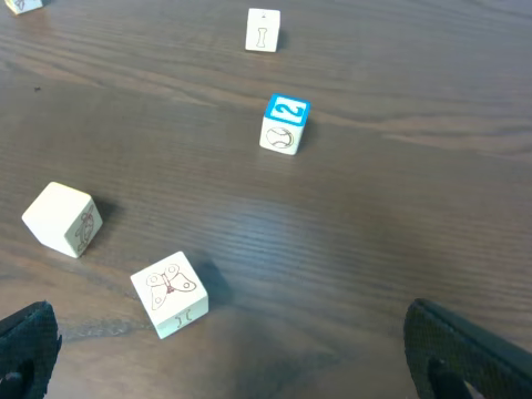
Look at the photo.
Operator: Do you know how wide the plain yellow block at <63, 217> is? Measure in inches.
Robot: The plain yellow block at <63, 217>: about 1.6 in.
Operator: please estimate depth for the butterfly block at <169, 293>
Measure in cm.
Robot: Looks like 18.1 cm.
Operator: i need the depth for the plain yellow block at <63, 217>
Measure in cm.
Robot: Maybe 20.1 cm.
